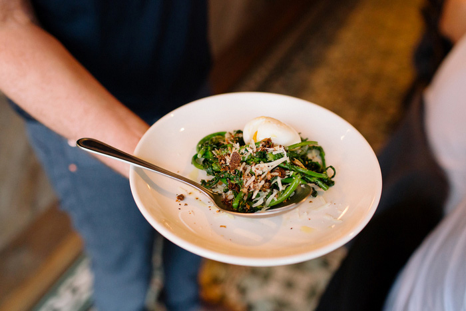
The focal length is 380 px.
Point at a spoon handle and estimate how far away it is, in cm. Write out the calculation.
Location: (132, 160)
Edges: (77, 140), (208, 191)
Size in pixels = sqrt((208 - 77)^2 + (191 - 140)^2) = 141 px
Actual size ≈ 13.0 cm
Distance = focal length * actual size / size in pixels = 380 * 13.0 / 141 = 35.0 cm
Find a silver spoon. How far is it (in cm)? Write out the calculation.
Location: (214, 196)
Edges: (76, 142), (295, 206)
Size in pixels = sqrt((295 - 76)^2 + (206 - 142)^2) = 228 px
Actual size ≈ 21.4 cm
Distance = focal length * actual size / size in pixels = 380 * 21.4 / 228 = 35.7 cm
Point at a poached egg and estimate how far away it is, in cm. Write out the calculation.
Location: (270, 131)
Edges: (244, 128), (300, 137)
Size in pixels = sqrt((300 - 244)^2 + (137 - 128)^2) = 57 px
Actual size ≈ 5.9 cm
Distance = focal length * actual size / size in pixels = 380 * 5.9 / 57 = 39.3 cm
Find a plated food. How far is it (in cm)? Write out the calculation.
Location: (247, 232)
Edges: (130, 176), (379, 192)
Size in pixels = sqrt((379 - 130)^2 + (192 - 176)^2) = 250 px
Actual size ≈ 24.2 cm
Distance = focal length * actual size / size in pixels = 380 * 24.2 / 250 = 36.8 cm
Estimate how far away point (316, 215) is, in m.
0.358
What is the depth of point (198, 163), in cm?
40.7
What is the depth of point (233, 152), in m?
0.382
